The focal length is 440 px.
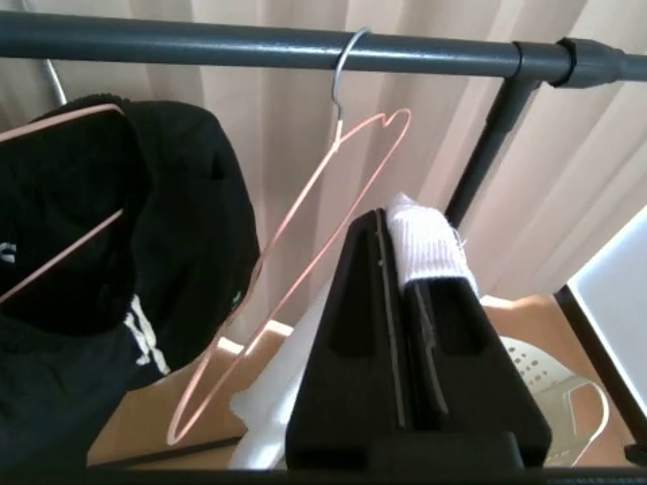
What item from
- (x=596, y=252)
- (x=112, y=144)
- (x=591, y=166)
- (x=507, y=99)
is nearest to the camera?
(x=507, y=99)

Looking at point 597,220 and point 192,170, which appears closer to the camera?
point 192,170

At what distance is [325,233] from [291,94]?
39.5 cm

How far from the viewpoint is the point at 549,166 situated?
1.00 meters

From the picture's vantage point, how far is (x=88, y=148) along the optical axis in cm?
42.2

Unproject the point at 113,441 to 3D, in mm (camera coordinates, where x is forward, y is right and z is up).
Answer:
(1223, -561, -536)

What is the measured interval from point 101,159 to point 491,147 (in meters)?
0.36

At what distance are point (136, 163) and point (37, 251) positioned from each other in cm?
11.9

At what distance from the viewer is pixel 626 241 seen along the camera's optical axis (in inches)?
51.99

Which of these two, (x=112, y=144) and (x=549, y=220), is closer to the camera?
(x=112, y=144)

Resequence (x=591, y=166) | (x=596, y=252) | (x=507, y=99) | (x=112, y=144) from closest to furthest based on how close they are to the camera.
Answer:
(x=507, y=99), (x=112, y=144), (x=591, y=166), (x=596, y=252)

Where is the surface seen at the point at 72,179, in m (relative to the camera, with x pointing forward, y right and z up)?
(0.420, -0.229, 0.058)

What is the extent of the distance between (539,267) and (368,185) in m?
0.79

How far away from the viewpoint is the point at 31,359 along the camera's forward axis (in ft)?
1.26

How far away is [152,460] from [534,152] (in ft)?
4.03

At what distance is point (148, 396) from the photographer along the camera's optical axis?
1303 mm

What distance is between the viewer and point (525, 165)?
0.99 metres

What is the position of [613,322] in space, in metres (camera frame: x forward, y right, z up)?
(1.398, 0.979, -0.271)

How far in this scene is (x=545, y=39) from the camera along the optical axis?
730 millimetres

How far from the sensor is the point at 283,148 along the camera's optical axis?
0.86 m

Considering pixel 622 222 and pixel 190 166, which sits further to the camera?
pixel 622 222

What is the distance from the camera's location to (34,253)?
0.41 meters

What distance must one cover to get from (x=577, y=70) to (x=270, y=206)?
2.459ft
